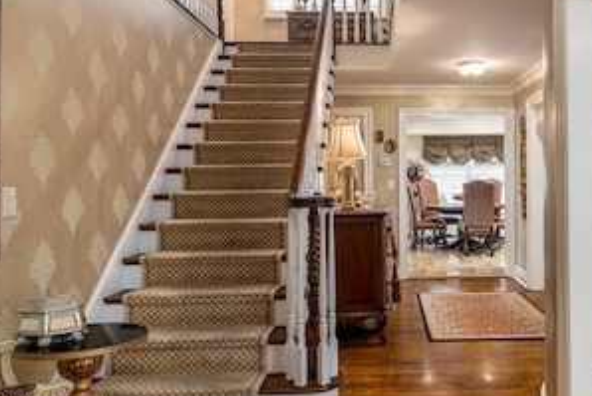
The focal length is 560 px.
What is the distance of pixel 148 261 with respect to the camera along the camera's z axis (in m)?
3.69

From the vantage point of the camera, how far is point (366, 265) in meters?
4.22

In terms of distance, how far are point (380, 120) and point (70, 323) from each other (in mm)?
4873

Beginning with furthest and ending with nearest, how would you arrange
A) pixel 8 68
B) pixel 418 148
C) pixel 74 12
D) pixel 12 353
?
pixel 418 148 → pixel 74 12 → pixel 8 68 → pixel 12 353

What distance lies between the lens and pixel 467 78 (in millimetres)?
6015

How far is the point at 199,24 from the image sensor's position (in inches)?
198

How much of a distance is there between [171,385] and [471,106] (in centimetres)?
473

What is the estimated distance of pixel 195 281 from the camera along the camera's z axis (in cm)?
364

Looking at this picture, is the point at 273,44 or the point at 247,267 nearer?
the point at 247,267

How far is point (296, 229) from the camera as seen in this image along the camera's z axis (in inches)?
116

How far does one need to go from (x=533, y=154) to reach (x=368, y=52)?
2054mm

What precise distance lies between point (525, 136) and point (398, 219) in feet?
5.76

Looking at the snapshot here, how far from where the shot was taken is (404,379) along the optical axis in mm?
3449

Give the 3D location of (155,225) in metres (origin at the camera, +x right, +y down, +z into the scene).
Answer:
(-0.86, 0.17, 3.90)

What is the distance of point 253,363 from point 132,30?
2178mm

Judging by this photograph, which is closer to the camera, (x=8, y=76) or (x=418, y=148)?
(x=8, y=76)

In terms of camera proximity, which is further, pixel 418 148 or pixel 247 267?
pixel 418 148

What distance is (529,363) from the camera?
354 cm

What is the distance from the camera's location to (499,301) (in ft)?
17.2

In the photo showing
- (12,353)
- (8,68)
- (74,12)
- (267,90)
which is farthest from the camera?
(267,90)

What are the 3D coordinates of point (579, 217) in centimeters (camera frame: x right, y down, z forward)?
(117, 8, 214)

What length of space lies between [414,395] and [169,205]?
2117 millimetres

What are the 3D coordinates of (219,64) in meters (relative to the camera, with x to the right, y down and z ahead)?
(-0.66, -1.25, 5.40)
